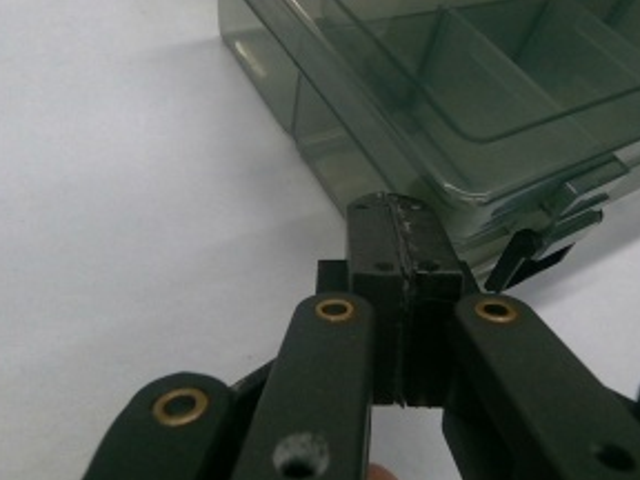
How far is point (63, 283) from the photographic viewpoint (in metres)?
0.121

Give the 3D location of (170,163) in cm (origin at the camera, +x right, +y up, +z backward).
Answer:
(-4.5, 2.3, -14.7)

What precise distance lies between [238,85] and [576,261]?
0.418 ft

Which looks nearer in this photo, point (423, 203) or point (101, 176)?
point (423, 203)

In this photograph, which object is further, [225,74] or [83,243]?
[225,74]

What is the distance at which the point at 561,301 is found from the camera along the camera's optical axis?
0.139 meters

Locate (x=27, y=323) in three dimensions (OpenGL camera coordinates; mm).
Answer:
(-68, -19, -114)

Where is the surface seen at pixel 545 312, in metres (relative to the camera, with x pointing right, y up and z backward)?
(0.065, -0.021, -0.136)

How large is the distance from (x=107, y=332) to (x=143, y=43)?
11.3 cm

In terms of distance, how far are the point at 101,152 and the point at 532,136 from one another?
4.72 inches

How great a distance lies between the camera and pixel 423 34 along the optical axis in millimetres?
143

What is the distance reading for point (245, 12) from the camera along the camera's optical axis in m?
0.152

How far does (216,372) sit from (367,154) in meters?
0.062

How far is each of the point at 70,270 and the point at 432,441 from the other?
98 mm

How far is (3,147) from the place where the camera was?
141 millimetres

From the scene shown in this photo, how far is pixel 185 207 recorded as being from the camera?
0.139 meters

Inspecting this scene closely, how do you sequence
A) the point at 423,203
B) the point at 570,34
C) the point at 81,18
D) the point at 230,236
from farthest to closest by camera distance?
the point at 81,18
the point at 570,34
the point at 230,236
the point at 423,203

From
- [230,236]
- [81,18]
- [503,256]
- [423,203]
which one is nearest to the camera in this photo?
[423,203]

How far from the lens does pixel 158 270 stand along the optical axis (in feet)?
0.415

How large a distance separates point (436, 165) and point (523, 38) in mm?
108

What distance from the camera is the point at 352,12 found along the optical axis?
0.128 m

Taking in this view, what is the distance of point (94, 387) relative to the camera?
109 mm

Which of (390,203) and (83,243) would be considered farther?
(83,243)
